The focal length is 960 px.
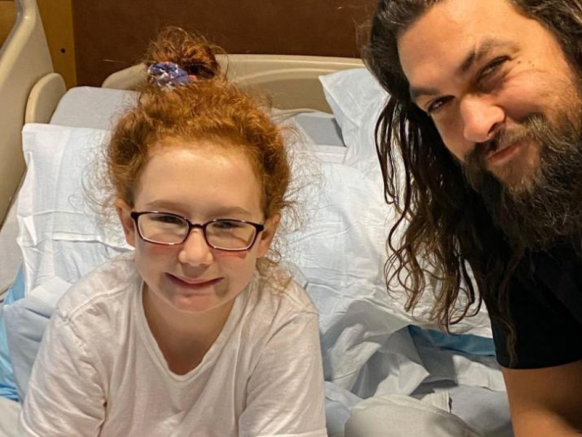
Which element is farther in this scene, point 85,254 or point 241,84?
point 85,254

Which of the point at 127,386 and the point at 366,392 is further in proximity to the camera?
the point at 366,392

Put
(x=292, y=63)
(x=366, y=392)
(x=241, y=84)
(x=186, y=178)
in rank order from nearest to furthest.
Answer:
(x=186, y=178) < (x=241, y=84) < (x=366, y=392) < (x=292, y=63)

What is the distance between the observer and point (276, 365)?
128 centimetres

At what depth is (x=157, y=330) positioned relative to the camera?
4.20 feet

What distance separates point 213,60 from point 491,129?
1.37 feet

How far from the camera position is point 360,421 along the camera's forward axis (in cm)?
151

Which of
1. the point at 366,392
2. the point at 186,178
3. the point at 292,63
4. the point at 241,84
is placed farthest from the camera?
the point at 292,63

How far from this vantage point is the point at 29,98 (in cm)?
228

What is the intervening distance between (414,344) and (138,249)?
30.2 inches

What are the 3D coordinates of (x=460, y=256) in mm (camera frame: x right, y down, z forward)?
(249, 55, 1398)

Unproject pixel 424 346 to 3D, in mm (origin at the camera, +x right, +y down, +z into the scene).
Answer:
(253, 244, 1805)

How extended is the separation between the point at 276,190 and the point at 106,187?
252mm

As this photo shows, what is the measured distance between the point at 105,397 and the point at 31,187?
797 millimetres

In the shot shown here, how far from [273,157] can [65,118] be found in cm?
112

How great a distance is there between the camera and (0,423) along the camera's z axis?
1.58 metres

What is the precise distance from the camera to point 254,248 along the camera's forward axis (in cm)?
119

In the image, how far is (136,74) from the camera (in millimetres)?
2456

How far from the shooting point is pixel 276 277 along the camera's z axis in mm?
1340

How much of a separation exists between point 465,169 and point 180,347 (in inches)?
17.6

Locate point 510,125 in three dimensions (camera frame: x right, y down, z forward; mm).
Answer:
(255, -108, 1103)

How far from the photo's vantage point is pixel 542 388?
4.56ft

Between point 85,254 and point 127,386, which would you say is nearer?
point 127,386
